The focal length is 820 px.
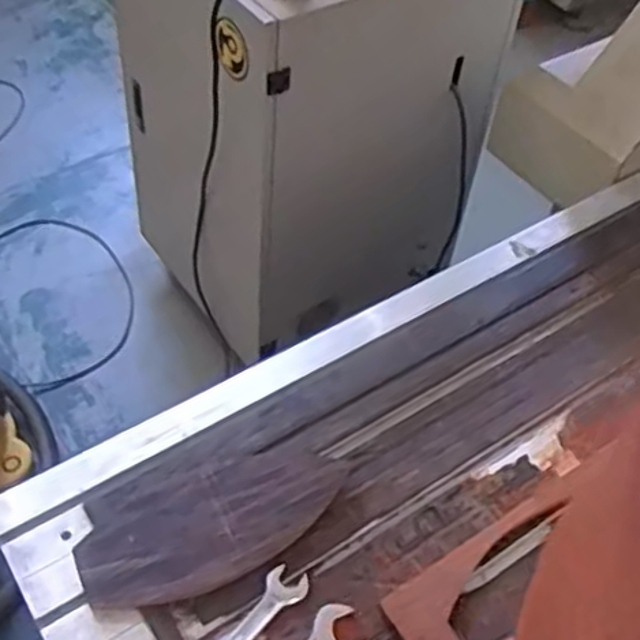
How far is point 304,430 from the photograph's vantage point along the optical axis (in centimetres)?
95.6

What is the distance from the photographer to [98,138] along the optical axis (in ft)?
8.37

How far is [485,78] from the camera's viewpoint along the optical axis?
1.57 m

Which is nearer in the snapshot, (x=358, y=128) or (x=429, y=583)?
(x=429, y=583)

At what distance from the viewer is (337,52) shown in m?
1.37

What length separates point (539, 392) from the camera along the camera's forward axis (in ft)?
3.34

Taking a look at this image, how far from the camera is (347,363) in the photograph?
3.363 feet

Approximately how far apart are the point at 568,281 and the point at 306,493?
50.2 centimetres

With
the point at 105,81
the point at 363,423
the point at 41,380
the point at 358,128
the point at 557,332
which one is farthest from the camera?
the point at 105,81

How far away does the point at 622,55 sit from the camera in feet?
4.29

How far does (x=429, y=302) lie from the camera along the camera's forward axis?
1.10m

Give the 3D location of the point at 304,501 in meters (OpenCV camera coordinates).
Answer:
(-0.016, 0.191, 0.878)

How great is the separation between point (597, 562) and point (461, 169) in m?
1.43

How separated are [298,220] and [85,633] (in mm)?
1060

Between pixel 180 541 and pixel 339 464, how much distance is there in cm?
18.9

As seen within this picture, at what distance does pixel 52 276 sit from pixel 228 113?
0.95 metres

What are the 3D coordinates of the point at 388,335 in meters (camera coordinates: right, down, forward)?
(0.087, 0.019, 1.062)

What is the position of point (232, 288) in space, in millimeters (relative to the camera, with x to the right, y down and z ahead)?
(-189, -68, 1774)

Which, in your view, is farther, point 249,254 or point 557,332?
point 249,254

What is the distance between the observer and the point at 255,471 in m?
0.90

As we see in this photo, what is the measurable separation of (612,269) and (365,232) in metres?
0.71

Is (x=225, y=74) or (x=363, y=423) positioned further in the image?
(x=225, y=74)

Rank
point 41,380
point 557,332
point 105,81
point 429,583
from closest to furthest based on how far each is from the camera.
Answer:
point 429,583
point 557,332
point 41,380
point 105,81
